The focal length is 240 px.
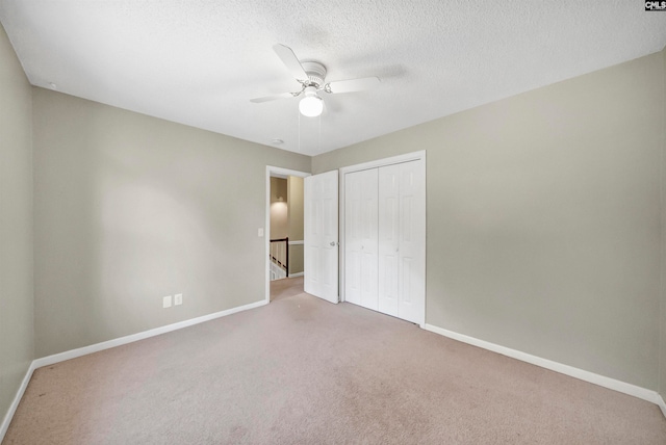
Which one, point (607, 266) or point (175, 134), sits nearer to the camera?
point (607, 266)

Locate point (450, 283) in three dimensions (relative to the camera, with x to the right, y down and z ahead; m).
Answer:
(1.32, 0.69, 2.76)

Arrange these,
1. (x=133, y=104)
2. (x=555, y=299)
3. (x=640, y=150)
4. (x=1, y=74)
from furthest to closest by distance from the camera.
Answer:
(x=133, y=104) → (x=555, y=299) → (x=640, y=150) → (x=1, y=74)

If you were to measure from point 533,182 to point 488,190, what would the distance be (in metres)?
0.36

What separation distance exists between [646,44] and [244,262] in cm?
434

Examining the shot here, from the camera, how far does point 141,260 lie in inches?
106

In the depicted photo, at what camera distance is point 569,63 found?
187 centimetres

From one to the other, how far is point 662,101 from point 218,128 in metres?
4.12

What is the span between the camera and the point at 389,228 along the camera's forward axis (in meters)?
3.35

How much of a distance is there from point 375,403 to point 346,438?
14.1 inches

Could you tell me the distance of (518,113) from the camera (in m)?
2.31

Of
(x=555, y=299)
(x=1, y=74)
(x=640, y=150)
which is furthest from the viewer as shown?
(x=555, y=299)

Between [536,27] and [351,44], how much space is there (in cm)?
115

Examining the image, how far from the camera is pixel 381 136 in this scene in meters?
3.43

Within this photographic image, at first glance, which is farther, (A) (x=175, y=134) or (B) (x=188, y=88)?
(A) (x=175, y=134)

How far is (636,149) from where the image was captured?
5.97 ft

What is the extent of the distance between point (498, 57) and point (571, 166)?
1112 millimetres

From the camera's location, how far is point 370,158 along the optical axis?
3.54 metres

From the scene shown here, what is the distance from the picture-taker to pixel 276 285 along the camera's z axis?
498 centimetres

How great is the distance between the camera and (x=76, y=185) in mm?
2354

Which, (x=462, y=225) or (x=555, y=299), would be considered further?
(x=462, y=225)

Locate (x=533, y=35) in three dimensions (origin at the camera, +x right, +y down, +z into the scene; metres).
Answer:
(1.30, -1.22, 1.59)

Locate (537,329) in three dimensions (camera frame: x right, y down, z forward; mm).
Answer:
(1852, 966, 2215)
